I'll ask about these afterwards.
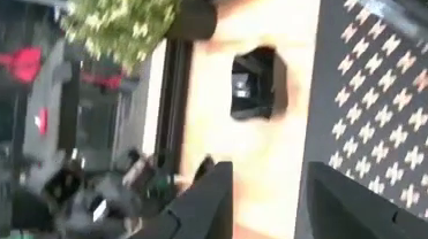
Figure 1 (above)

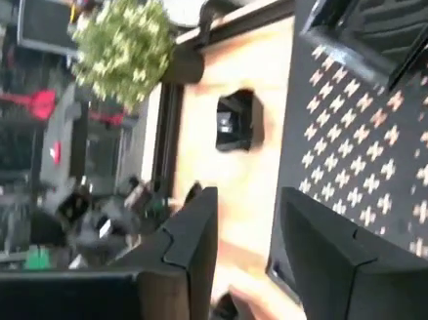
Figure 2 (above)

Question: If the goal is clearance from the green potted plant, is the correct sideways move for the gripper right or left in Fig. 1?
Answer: right

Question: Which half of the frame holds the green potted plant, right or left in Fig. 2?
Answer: left

